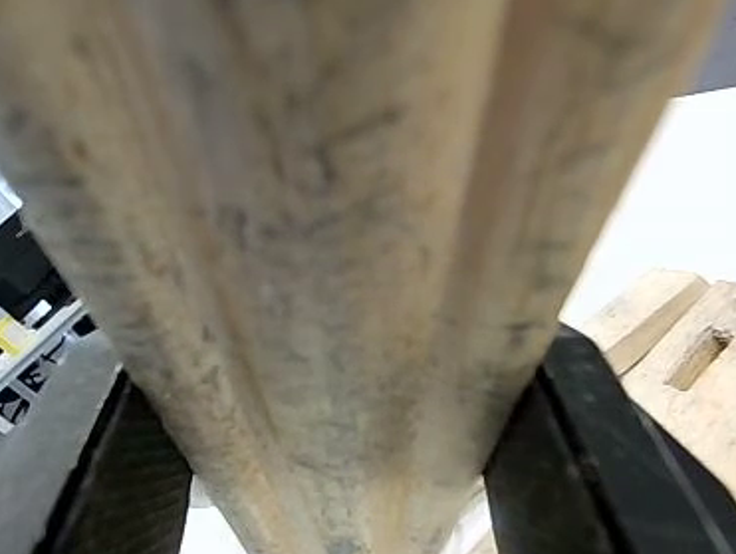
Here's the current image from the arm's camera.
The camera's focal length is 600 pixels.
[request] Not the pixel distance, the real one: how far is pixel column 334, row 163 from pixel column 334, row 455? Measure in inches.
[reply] 1.6 inches
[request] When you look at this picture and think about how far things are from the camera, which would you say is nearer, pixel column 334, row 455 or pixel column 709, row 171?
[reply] Pixel column 334, row 455
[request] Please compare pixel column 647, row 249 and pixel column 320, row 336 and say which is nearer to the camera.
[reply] Pixel column 320, row 336
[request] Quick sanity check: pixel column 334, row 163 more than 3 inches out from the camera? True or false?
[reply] False
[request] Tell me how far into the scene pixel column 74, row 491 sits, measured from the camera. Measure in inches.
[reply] 2.1 inches
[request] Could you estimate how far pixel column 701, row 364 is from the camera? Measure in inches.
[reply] 11.8 inches
